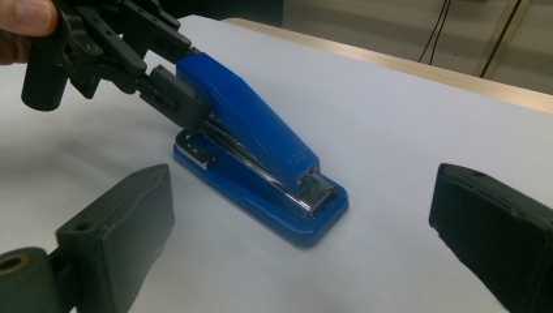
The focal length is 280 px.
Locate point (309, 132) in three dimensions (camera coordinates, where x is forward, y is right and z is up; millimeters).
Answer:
(243, 29, 21)

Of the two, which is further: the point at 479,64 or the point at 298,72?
the point at 479,64

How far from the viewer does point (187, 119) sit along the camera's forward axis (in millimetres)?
171

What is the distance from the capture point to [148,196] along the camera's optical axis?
7.3 cm

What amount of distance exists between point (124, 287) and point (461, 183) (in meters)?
0.088

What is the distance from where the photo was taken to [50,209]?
18.0cm

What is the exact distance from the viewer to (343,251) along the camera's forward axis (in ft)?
0.516

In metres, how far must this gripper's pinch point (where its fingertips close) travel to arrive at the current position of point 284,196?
0.056

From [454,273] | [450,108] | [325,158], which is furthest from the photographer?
[450,108]

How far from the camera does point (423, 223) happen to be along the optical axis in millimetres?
171

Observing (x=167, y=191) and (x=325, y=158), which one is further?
(x=325, y=158)

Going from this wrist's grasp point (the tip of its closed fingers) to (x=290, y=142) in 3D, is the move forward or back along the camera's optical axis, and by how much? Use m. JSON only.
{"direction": "forward", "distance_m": 0.053}

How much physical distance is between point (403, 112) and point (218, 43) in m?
0.278

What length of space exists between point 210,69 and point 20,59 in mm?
140

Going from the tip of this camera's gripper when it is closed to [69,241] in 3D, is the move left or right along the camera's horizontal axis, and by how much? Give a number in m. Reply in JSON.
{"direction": "left", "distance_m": 0.049}

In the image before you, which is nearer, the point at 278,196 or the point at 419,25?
the point at 278,196

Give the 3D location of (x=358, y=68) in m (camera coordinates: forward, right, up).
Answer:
(0.344, 0.101, 0.108)

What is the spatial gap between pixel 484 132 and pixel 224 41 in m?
0.345

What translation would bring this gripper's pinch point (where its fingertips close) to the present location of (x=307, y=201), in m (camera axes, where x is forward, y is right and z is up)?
(0.049, 0.009, -0.017)

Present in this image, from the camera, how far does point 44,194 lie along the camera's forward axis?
7.43 inches

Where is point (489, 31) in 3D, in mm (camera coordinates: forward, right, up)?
(1101, 841, 491)

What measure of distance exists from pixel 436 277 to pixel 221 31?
0.436 meters

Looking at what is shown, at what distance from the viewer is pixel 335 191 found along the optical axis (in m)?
0.172

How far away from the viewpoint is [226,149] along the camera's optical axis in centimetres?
19.1

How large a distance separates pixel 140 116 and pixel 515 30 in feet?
4.492

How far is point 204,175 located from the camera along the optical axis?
19.4 cm

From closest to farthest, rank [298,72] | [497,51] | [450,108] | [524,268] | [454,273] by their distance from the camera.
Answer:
[524,268] → [454,273] → [450,108] → [298,72] → [497,51]
